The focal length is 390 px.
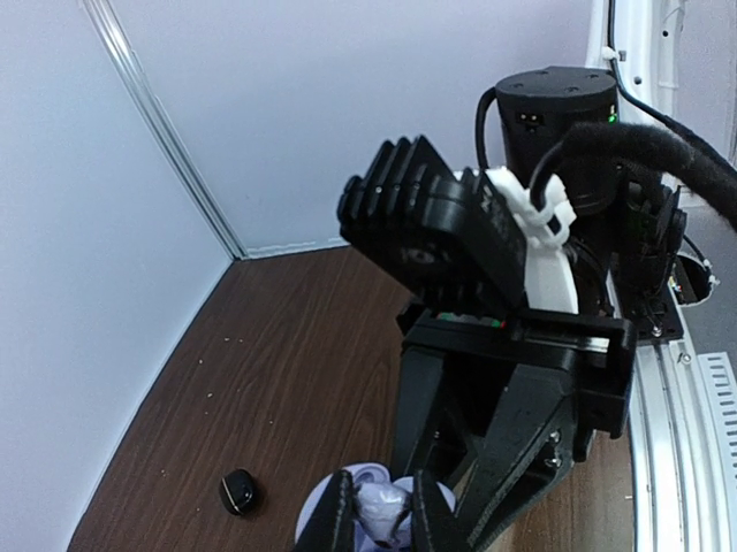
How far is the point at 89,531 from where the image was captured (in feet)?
1.28

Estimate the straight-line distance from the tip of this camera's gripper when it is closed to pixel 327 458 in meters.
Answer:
0.34

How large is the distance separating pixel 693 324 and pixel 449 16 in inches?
19.75

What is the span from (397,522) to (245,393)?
469mm

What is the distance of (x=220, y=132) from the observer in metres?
0.66

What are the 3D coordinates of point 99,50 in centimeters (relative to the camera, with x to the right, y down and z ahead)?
(-53.5, -45.7, 51.4)

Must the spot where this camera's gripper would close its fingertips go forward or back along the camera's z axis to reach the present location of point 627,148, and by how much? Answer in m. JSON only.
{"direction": "back", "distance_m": 0.040}

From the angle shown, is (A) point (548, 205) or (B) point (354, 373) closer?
(A) point (548, 205)

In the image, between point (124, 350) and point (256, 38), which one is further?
point (124, 350)

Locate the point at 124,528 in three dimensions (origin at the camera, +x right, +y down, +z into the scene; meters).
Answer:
(-0.349, 0.331, 0.384)

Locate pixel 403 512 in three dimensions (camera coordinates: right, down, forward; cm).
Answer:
(0.6, 5.7, 8.7)

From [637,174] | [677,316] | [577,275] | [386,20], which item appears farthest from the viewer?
[386,20]

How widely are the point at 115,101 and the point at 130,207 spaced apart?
0.21 metres

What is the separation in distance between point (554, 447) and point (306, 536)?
9.3 cm

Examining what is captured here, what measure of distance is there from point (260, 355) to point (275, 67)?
1.513ft

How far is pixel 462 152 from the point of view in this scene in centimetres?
58.1

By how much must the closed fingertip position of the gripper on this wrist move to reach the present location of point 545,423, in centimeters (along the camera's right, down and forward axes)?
(5.0, -1.1, 1.4)

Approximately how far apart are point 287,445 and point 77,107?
0.66 meters

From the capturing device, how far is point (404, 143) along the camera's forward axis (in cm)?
8.6

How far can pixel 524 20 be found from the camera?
16.40 inches

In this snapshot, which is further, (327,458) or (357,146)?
(357,146)

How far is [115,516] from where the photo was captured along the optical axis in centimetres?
40.1

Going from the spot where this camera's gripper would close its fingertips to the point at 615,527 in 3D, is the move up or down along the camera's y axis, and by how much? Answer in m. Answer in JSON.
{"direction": "down", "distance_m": 0.149}

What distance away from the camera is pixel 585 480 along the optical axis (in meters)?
0.28

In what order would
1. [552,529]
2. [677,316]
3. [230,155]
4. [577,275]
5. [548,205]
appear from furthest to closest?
1. [230,155]
2. [677,316]
3. [552,529]
4. [577,275]
5. [548,205]

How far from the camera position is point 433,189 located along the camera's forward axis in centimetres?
7.8

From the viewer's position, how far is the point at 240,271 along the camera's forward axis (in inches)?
30.14
